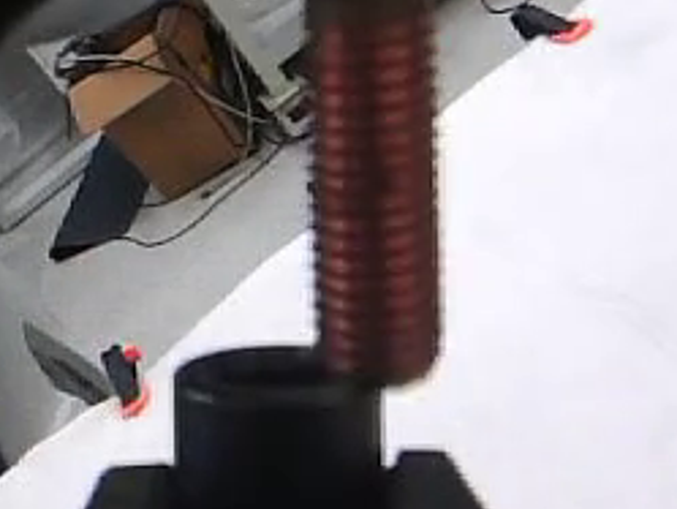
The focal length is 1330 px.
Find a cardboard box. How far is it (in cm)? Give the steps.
Pixel: (142, 102)
Edges: (121, 51), (222, 169)
Size in the image = √((222 - 121)² + (169 - 51)²) = 155 px
Physical size ≈ 23.4 cm
Depth = focal length × physical size / size in the image = 1330 × 23.4 / 155 = 200.8 cm
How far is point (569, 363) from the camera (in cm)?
51.1
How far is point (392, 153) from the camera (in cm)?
9.9
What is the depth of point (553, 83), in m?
0.671
